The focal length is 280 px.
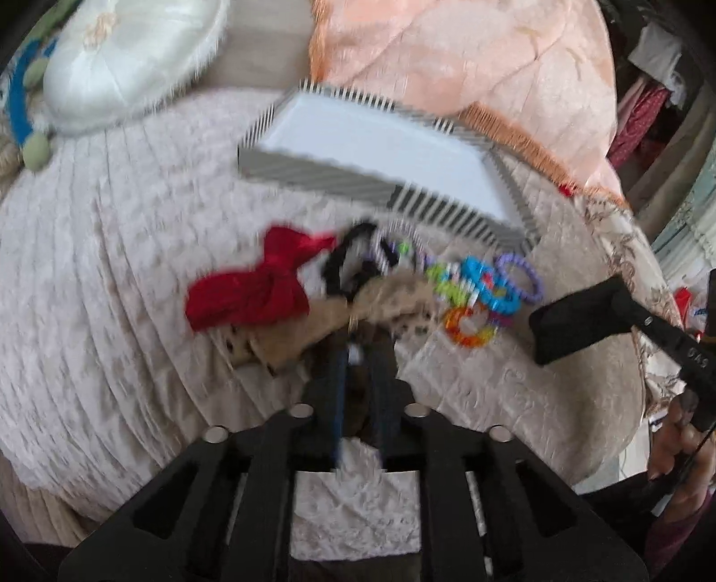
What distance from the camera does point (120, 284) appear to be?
0.15 metres

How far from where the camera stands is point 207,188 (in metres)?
0.22

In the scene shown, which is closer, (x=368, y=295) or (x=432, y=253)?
(x=368, y=295)

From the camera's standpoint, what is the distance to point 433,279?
0.707 feet

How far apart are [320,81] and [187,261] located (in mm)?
406

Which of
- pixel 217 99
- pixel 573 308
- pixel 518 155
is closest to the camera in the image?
pixel 573 308

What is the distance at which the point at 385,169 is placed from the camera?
290 millimetres

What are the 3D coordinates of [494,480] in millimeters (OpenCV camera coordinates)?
(36, 48, 52)

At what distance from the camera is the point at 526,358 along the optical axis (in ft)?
0.68

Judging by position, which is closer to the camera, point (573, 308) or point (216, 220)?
point (573, 308)

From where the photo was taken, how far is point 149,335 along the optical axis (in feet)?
0.47

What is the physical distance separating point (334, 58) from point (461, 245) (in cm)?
38.0

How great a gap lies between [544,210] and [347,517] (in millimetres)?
515

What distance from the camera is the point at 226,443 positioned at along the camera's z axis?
6.2 centimetres

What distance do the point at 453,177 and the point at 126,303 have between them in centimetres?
38.1

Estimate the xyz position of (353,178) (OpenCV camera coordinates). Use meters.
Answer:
(-0.001, -0.100, 0.226)

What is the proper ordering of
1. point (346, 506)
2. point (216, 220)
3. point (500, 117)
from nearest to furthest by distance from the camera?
1. point (346, 506)
2. point (216, 220)
3. point (500, 117)

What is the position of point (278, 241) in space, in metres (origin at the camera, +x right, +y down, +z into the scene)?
(-0.054, -0.037, 0.186)

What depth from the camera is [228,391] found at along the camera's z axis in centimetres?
14.2

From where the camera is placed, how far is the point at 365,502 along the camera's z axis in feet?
0.44

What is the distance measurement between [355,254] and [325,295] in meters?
0.05

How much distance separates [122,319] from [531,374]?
327mm

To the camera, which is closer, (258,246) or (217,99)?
(258,246)
